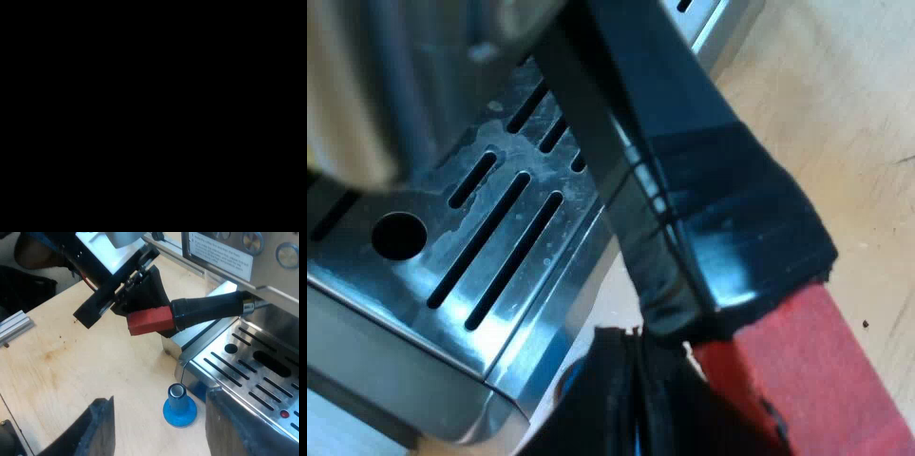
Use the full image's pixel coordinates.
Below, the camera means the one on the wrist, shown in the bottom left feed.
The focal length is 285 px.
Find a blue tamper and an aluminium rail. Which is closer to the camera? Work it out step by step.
Blue tamper: pixel (179, 408), depth ≈ 39.7 cm
Aluminium rail: pixel (14, 328), depth ≈ 56.6 cm
Comparison: 39.7 < 56.6
Closer: blue tamper
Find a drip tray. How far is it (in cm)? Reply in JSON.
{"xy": [247, 372], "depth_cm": 39.7}
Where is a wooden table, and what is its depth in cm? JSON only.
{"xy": [70, 372], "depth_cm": 50.8}
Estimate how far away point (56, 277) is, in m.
1.854
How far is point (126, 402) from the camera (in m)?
0.458
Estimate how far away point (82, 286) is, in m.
0.649
